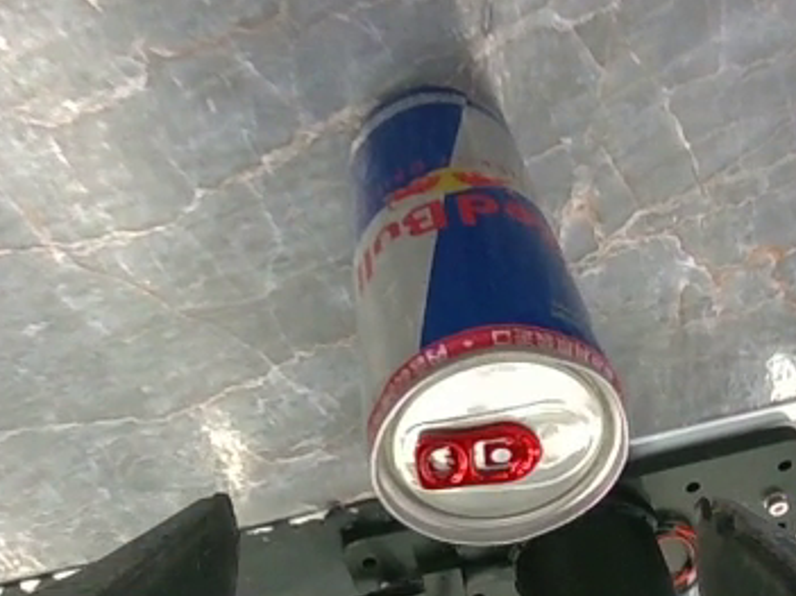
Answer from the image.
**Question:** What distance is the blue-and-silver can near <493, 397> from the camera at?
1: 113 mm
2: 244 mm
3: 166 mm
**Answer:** 3: 166 mm

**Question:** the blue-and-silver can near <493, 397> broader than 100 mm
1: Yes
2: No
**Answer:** 2: No

